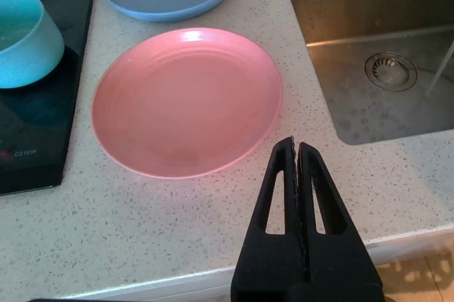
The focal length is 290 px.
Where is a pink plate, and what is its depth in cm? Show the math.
Location: (188, 101)
Edges: (92, 103), (281, 103)
Apparent span = 281 - 92 = 189 px
True span ≈ 20.7 cm
Distance = focal length * true span / apparent span = 290 * 20.7 / 189 = 31.8 cm
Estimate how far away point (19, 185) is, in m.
0.289
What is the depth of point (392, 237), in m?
0.263
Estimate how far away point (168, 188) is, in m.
0.292
